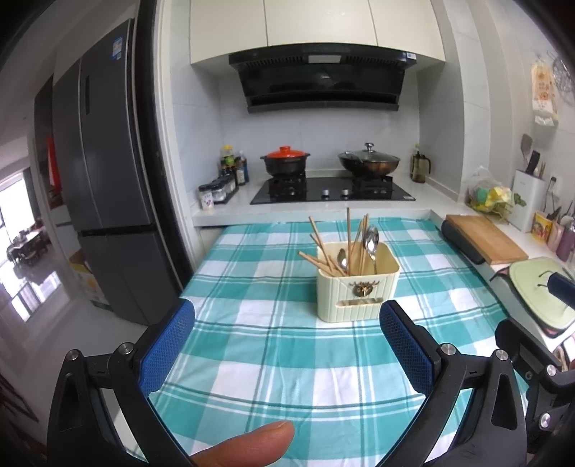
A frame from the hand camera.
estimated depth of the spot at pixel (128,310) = 1237mm.
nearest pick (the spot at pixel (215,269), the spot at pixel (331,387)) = The spot at pixel (331,387).
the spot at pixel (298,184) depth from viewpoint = 1061mm.
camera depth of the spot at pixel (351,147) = 1240mm.
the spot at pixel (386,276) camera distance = 371mm.
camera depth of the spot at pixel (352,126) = 1176mm.
